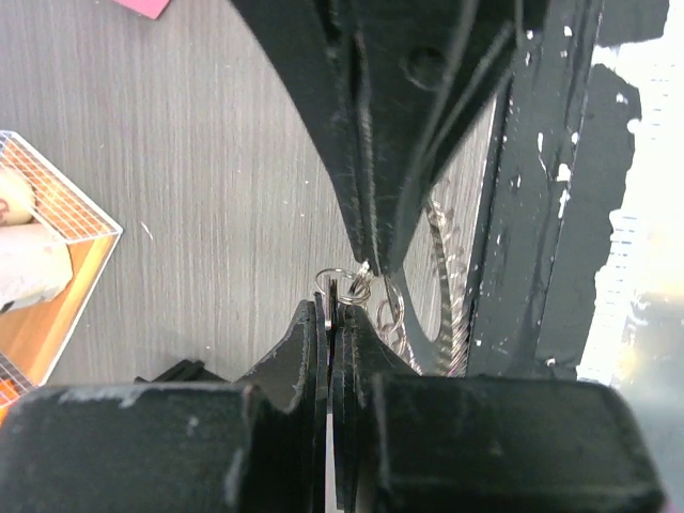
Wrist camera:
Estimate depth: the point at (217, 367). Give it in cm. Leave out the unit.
51.3
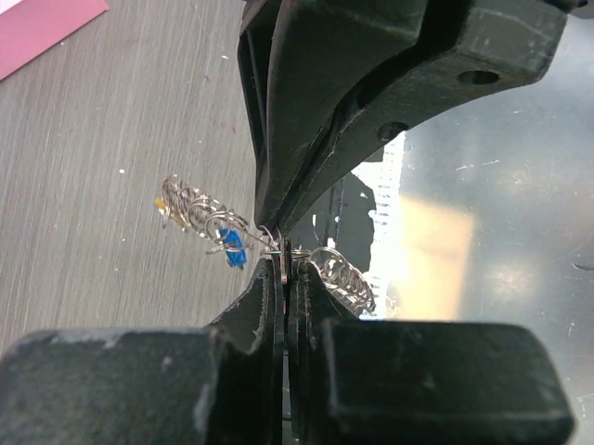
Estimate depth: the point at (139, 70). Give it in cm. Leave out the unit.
43.5
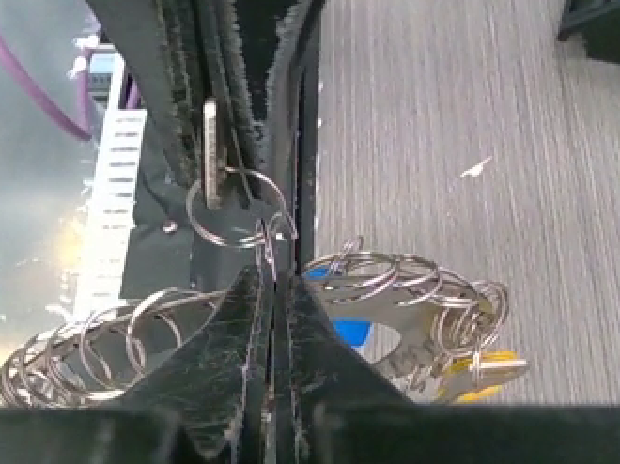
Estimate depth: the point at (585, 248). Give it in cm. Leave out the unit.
43.7
